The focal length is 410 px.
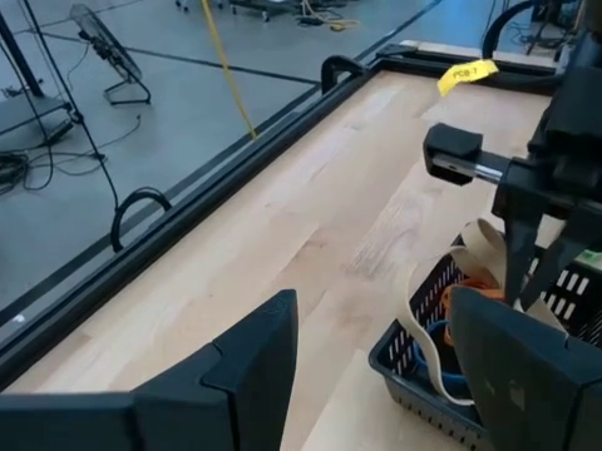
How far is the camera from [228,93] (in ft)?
9.20

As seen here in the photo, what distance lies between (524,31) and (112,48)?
3188 millimetres

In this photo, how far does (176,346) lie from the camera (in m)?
0.30

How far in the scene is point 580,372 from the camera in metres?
0.06

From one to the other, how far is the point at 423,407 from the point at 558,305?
0.458ft

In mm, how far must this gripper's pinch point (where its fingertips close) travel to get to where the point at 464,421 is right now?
137

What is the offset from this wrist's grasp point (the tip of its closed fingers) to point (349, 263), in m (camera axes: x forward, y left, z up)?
(0.243, -0.024, -0.013)

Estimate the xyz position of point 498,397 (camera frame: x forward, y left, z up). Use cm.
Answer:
(7.7, -3.9, -3.4)

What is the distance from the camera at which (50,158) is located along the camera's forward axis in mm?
2267

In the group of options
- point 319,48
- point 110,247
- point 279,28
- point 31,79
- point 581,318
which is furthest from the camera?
point 279,28

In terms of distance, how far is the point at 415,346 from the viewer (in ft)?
0.86

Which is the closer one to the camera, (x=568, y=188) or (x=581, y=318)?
(x=568, y=188)

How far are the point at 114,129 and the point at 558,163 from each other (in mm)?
2648

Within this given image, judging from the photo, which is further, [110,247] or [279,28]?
[279,28]

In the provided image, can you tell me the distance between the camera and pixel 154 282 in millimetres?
354

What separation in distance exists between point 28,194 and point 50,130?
615 millimetres

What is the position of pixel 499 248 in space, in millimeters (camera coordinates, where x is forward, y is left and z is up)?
(260, -132, -15)

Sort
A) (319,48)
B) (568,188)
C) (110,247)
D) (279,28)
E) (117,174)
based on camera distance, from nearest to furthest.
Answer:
1. (568,188)
2. (110,247)
3. (117,174)
4. (319,48)
5. (279,28)

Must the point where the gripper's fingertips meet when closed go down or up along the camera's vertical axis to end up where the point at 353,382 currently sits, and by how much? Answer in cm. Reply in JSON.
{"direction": "down", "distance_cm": 8.5}

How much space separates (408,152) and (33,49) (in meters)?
3.73

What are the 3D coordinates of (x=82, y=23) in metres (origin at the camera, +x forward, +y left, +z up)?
(2.613, 1.344, 1.250)

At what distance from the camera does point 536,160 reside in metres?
0.23

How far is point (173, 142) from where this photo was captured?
7.615 ft

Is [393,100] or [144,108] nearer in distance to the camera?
[393,100]

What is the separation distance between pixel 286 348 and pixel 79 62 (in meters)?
3.96

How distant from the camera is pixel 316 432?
24.4 cm

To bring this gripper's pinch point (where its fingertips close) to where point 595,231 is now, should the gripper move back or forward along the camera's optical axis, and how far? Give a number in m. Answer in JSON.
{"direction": "forward", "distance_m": 0.100}
